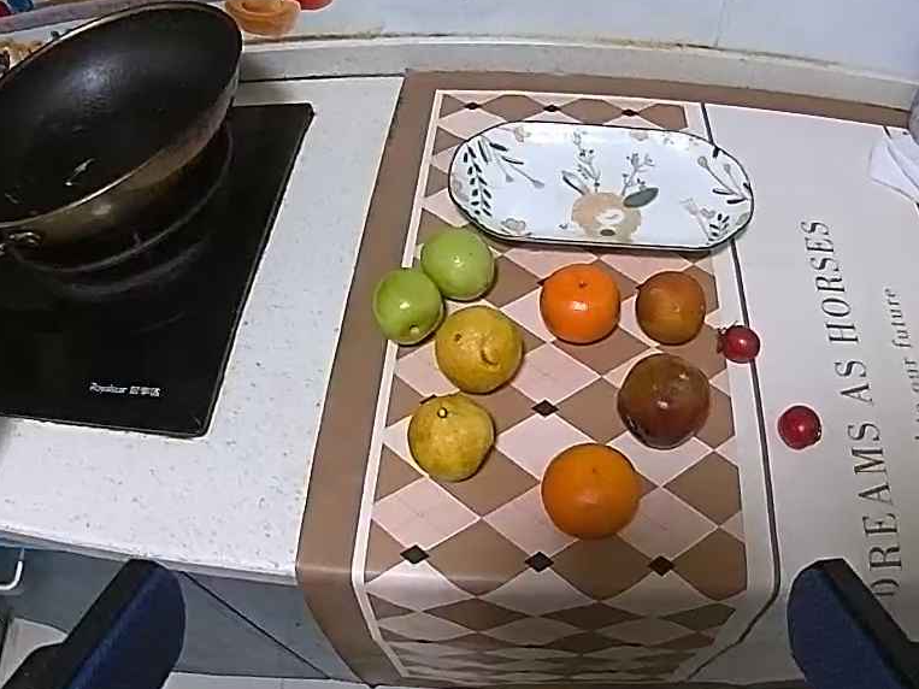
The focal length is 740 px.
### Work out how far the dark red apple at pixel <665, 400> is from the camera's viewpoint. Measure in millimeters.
494 mm.

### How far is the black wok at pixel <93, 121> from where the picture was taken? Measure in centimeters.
66.5 cm.

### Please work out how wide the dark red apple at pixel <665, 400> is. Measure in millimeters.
66 mm.

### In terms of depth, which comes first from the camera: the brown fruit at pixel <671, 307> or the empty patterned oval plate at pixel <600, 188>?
The brown fruit.

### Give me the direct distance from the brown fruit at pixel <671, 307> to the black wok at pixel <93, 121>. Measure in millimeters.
594 mm.

